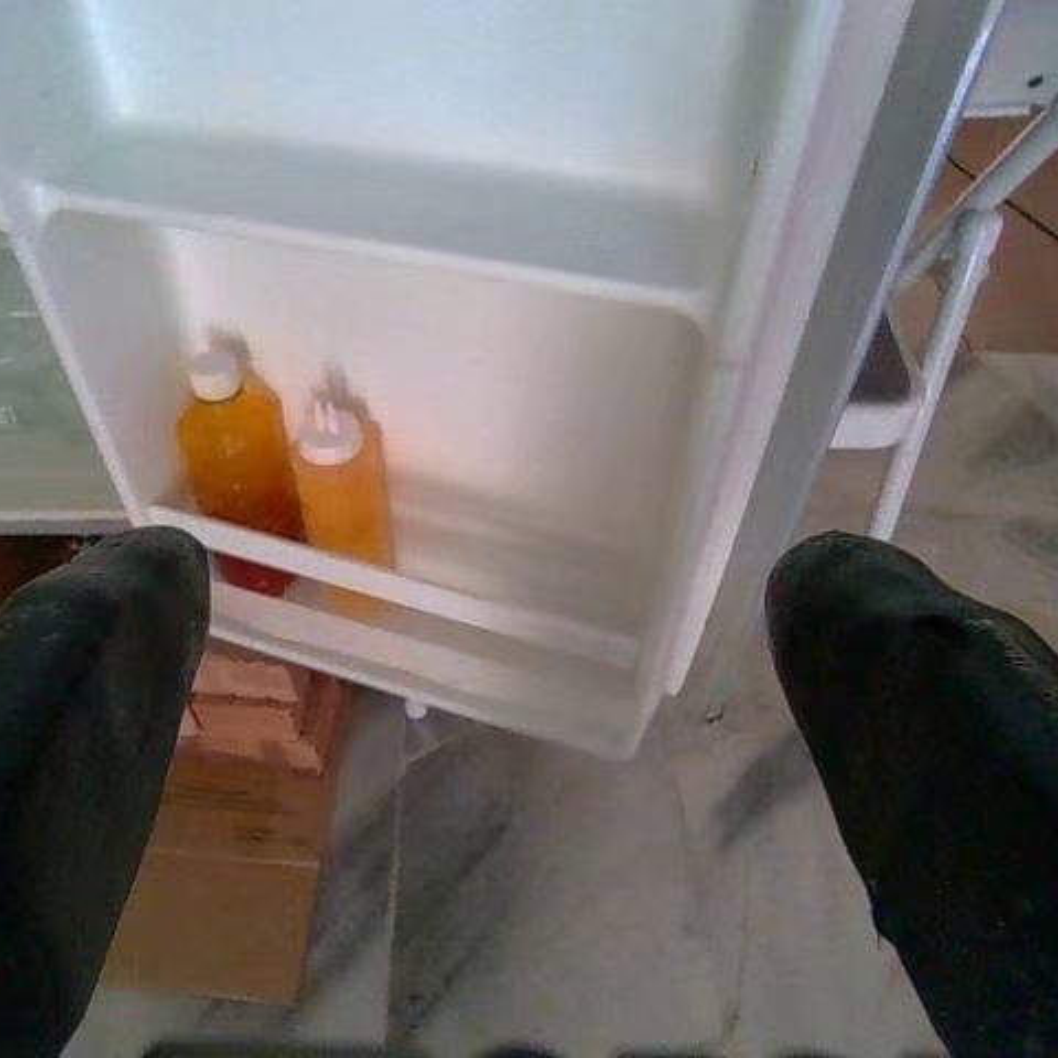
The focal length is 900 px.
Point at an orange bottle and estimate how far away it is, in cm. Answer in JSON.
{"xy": [338, 457], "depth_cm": 53.2}
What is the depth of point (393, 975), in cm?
77.4
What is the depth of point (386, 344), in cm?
50.7
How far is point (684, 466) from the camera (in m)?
0.426
